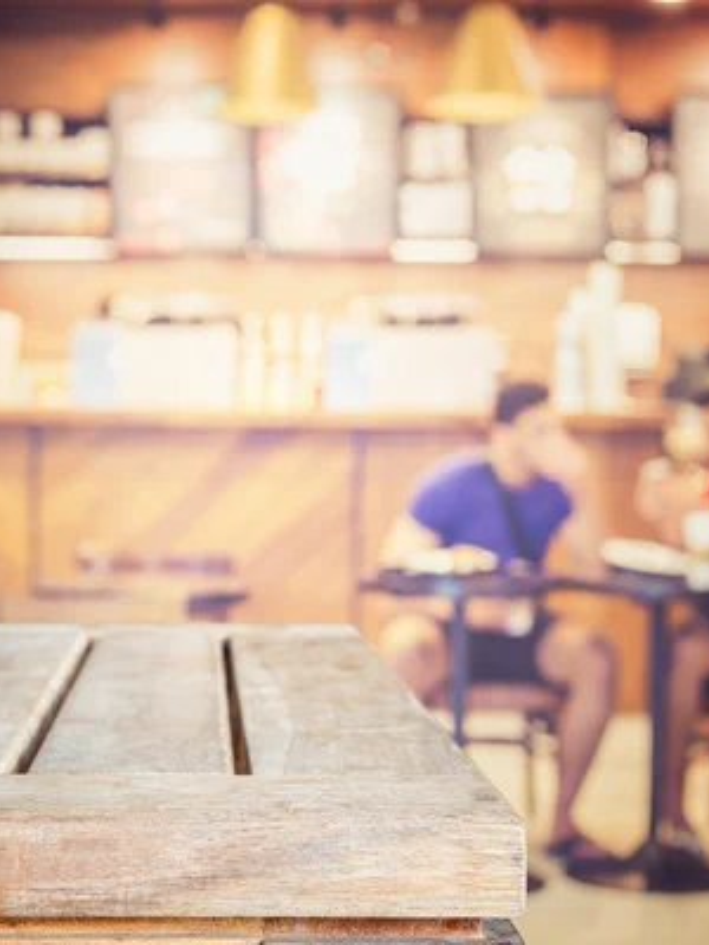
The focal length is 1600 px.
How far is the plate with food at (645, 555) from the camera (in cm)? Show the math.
Edges: (601, 549), (689, 563)
Actual span ≈ 22.9 cm
Apparent span = sqrt((689 - 601)^2 + (563 - 549)^2) = 89 px
Depth = focal length * actual span / apparent span = 1600 * 22.9 / 89 = 411.7 cm
